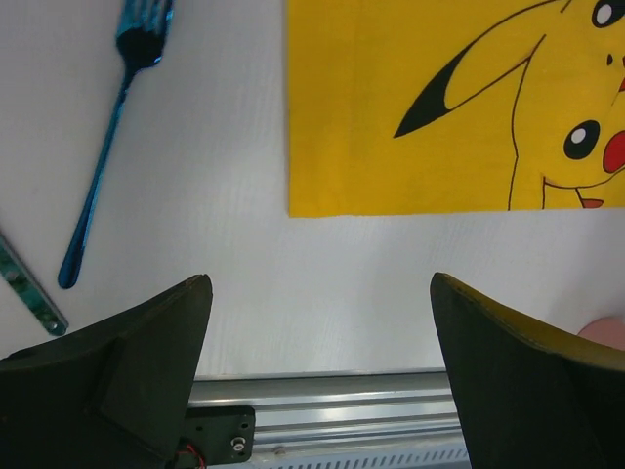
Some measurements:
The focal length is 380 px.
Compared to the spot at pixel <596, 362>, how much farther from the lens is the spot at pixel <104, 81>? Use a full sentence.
Behind the spot at pixel <596, 362>, at a greater camera distance, sits the spot at pixel <104, 81>, by 144 mm.
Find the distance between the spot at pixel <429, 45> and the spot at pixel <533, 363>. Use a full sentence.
Between the spot at pixel <429, 45> and the spot at pixel <533, 363>, the distance is 215 mm.
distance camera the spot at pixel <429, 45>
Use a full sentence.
The distance between the lens and the spot at pixel <429, 45> is 234 mm.
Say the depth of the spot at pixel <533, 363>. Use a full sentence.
Relative to the camera, the spot at pixel <533, 363> sits at a depth of 77 mm.
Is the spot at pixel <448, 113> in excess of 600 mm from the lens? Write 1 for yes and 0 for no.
0
